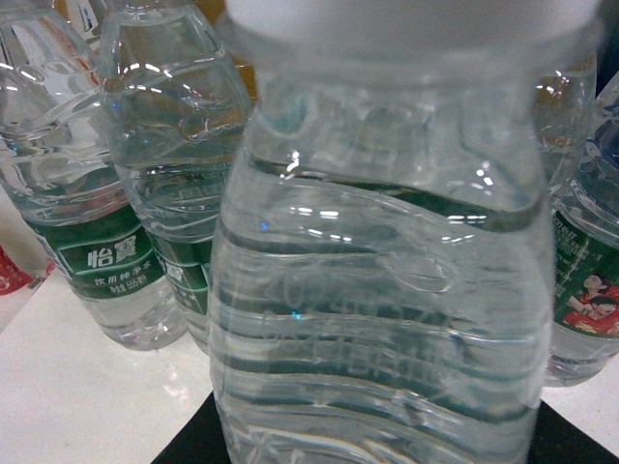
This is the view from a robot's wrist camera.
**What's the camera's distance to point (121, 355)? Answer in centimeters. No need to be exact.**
26 centimeters

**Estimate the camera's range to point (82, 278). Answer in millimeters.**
203 millimeters

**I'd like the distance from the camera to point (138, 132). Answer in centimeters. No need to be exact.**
15 centimeters

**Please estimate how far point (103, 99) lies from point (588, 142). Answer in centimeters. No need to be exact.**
19 centimeters

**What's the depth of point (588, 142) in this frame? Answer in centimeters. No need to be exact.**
15 centimeters

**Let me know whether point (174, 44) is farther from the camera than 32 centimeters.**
no

